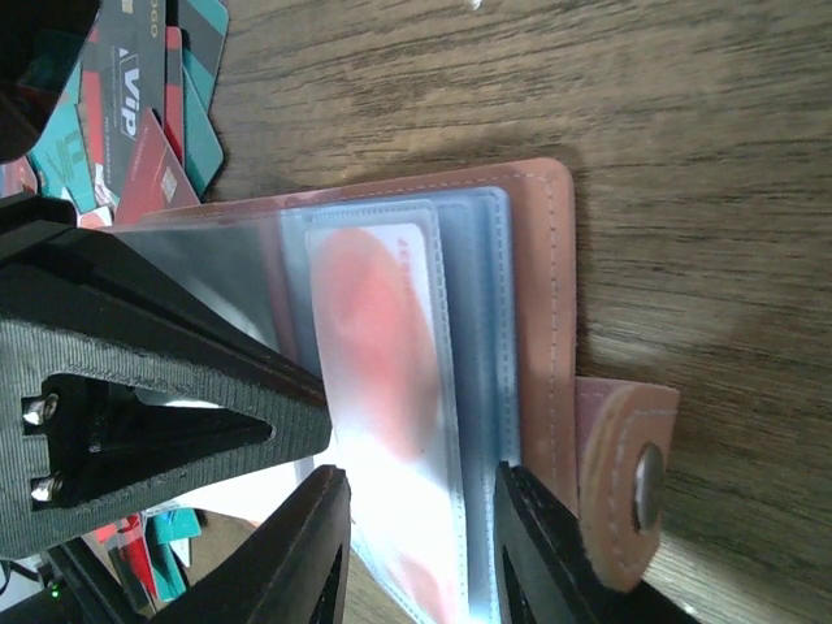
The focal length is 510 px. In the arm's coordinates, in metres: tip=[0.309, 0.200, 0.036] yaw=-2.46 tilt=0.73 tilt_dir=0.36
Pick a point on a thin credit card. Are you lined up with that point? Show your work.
Thin credit card: at (174, 98)
Spot straight below the gripper: (450, 475)
Offset right in the image ≈ -0.121 m
Offset up in the image ≈ 0.087 m
Image right, in the arm's axes = (cos(yaw), sin(yaw)) = (cos(-2.46), sin(-2.46)) = (-0.777, -0.630)
Image up, in the arm's axes = (-sin(yaw), cos(yaw)) = (0.630, -0.777)
Move = offset right · image right + offset up · image up = -0.121 · (-0.777, -0.630) + 0.087 · (0.630, -0.777) = (0.149, 0.009) m
New position = tip + move = (0.309, 0.200) + (0.149, 0.009) = (0.458, 0.209) m
Length of the move = √(0.149² + 0.009²) = 0.149 m
Lined up (within 0.02 m)? 0.149 ≥ 0.02, so no
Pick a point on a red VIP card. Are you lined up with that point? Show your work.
Red VIP card: at (157, 185)
Spot straight below the gripper: (450, 475)
Offset right in the image ≈ -0.138 m
Offset up in the image ≈ 0.059 m
Image right, in the arm's axes = (cos(yaw), sin(yaw)) = (cos(-2.46), sin(-2.46)) = (-0.777, -0.630)
Image up, in the arm's axes = (-sin(yaw), cos(yaw)) = (0.630, -0.777)
Move = offset right · image right + offset up · image up = -0.138 · (-0.777, -0.630) + 0.059 · (0.630, -0.777) = (0.144, 0.041) m
New position = tip + move = (0.309, 0.200) + (0.144, 0.041) = (0.453, 0.241) m
Length of the move = √(0.144² + 0.041²) = 0.150 m
Lined up (within 0.02 m)? 0.150 ≥ 0.02, so no
